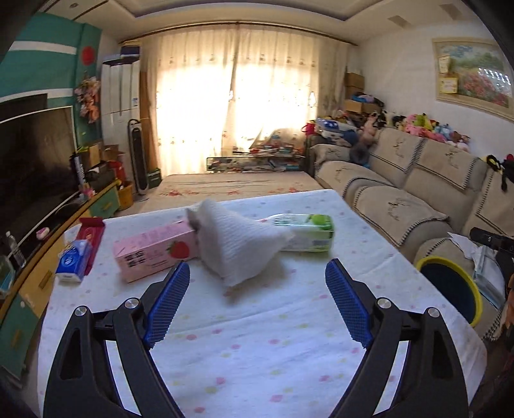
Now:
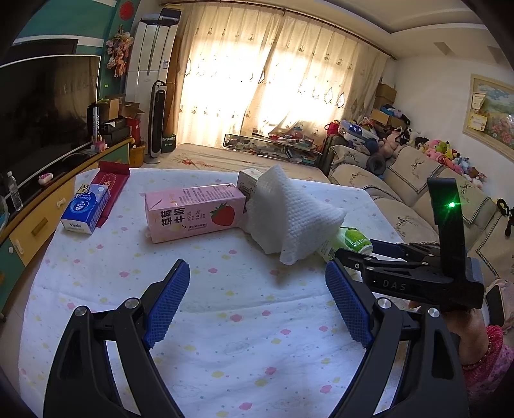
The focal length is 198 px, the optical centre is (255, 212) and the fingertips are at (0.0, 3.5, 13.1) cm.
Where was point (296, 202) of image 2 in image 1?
[227, 229]
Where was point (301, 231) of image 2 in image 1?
[235, 255]
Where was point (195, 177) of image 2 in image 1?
[158, 217]
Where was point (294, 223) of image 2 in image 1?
[227, 249]
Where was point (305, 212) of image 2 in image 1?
[236, 237]
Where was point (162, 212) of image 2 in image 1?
[126, 257]
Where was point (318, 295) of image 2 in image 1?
[269, 310]
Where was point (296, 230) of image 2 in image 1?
[231, 255]
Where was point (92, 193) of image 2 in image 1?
[75, 248]
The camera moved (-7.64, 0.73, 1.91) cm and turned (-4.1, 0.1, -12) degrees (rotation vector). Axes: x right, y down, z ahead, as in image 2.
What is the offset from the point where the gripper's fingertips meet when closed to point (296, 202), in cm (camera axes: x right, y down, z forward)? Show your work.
In image 1: (227, 229)
Lens distortion: small
Without the rotation = (227, 229) rotated by (4.1, -0.1, 12) degrees = (225, 209)
Parallax in x = 225 - 296 = -71 px
Pixels from centre = 225 - 255 = -30 px
Depth = (focal length × move right - pixels from centre × move ahead) / parallax = (198 × (-7.64) - (-30) × 1.91) / (-71) = (-1512.72 - (-57.3)) / (-71) = -1455.42 / (-71) = 20.5 cm
Right of the camera = (x - centre x) × depth / focal length = (296 - 255) × 20.5 / 198 = 4.2 cm
Down from the camera = (y - centre y) × depth / focal length = (202 - 212) × 20.5 / 198 = -1.0 cm
Offset = (right, down, depth) - fingertips = (4.2, -1.0, 20.5) - (0.0, 3.5, 13.1) = (4.2, -4.5, 7.4) cm
Would closing now pinch that exact spot? no
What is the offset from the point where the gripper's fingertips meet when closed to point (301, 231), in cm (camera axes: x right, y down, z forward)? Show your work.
In image 1: (235, 255)
Lens distortion: small
Without the rotation = (235, 255) rotated by (4.1, -0.1, 12) degrees = (228, 235)
Parallax in x = 228 - 301 = -73 px
Pixels from centre = 228 - 255 = -27 px
Depth = (focal length × move right - pixels from centre × move ahead) / parallax = (198 × (-7.64) - (-27) × 1.91) / (-73) = (-1512.72 - (-51.57)) / (-73) = -1461.15 / (-73) = 20.0 cm
Right of the camera = (x - centre x) × depth / focal length = (301 - 255) × 20.0 / 198 = 4.6 cm
Down from the camera = (y - centre y) × depth / focal length = (231 - 212) × 20.0 / 198 = 1.9 cm
Offset = (right, down, depth) - fingertips = (4.6, 1.9, 20.0) - (0.0, 3.5, 13.1) = (4.6, -1.6, 6.9) cm
Would closing now pinch that exact spot? no
